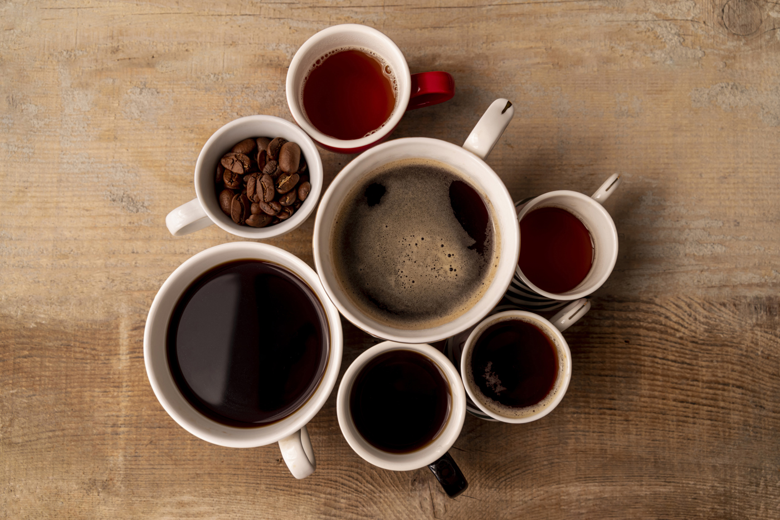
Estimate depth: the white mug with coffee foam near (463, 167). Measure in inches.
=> Its depth is about 8.8 inches.
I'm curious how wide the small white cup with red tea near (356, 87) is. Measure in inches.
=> roughly 2.4 inches
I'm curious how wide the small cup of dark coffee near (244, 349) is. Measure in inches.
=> I'd put it at 3.7 inches.
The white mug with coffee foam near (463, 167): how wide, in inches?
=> Something like 3.2 inches.
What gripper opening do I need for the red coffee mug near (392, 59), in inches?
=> I'd put it at 2.3 inches.
